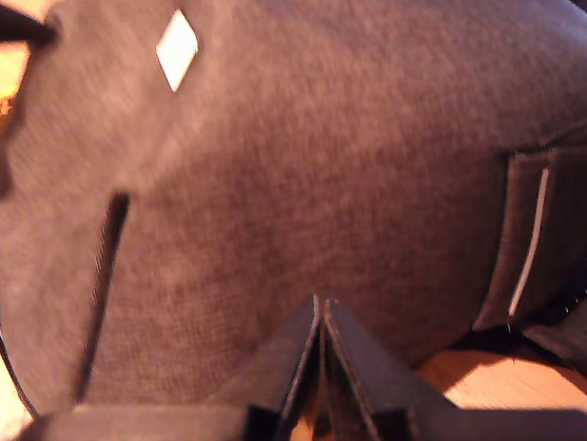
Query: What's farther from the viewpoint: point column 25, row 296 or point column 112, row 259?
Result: Point column 25, row 296
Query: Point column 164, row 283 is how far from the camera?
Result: 0.181m
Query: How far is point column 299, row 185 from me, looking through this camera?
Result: 0.195m
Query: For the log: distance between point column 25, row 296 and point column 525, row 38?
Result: 0.282m
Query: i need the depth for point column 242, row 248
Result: 0.186m
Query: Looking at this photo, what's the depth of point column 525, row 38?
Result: 0.252m
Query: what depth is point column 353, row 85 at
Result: 0.211m
